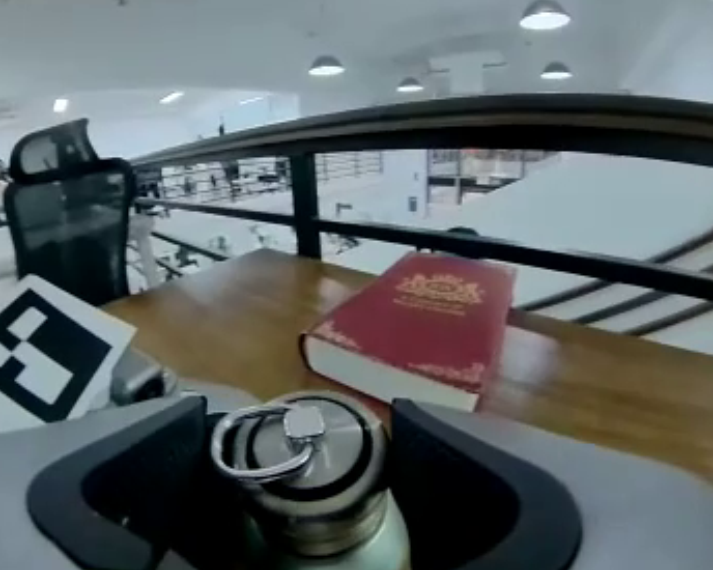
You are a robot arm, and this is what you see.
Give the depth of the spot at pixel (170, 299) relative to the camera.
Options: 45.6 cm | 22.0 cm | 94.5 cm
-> 45.6 cm
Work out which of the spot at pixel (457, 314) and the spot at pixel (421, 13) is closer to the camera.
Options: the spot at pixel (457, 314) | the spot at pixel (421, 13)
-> the spot at pixel (457, 314)
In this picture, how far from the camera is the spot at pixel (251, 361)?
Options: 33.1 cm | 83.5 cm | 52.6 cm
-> 33.1 cm
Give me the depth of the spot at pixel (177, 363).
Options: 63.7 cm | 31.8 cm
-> 31.8 cm
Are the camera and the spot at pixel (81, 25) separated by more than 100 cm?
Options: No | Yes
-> Yes
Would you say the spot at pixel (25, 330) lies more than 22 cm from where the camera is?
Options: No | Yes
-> No
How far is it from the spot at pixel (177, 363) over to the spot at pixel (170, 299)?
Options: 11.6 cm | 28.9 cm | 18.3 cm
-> 18.3 cm
